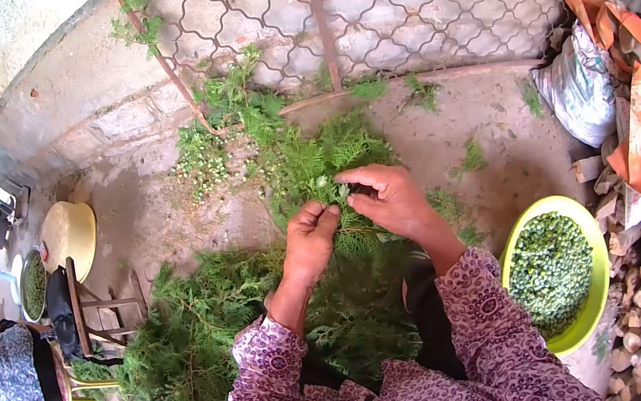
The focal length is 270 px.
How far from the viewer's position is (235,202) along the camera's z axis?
918mm

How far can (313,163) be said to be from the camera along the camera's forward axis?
1.094 feet

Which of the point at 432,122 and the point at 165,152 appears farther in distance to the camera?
the point at 165,152

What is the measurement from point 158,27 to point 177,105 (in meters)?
0.422

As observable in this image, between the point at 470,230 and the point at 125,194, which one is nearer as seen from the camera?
the point at 470,230

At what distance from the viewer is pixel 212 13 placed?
69.7cm

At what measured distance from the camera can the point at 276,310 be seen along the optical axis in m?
0.315

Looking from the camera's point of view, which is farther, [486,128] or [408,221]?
[486,128]

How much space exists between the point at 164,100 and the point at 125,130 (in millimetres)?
305

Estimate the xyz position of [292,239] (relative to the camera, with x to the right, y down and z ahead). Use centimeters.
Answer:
(-3.3, 4.7, 32.3)

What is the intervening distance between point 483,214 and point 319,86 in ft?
2.464

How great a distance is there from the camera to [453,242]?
0.927 feet

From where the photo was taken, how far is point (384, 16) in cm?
77.0

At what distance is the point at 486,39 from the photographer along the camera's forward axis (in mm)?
845

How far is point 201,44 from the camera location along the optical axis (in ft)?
2.647

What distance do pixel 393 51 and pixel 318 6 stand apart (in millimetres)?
376

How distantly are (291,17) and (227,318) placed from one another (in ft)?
3.197

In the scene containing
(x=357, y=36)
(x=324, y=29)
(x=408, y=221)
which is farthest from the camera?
(x=357, y=36)

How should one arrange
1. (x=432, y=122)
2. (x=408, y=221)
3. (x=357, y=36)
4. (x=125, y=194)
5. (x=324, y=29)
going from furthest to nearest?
1. (x=125, y=194)
2. (x=432, y=122)
3. (x=357, y=36)
4. (x=324, y=29)
5. (x=408, y=221)

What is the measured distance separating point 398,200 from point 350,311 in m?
0.517

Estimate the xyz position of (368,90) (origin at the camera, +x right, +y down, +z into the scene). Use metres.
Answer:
(0.184, -0.416, 0.957)

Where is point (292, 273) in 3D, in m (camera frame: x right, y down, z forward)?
(-0.034, 0.088, 0.317)

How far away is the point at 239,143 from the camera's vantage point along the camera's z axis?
39.34 inches
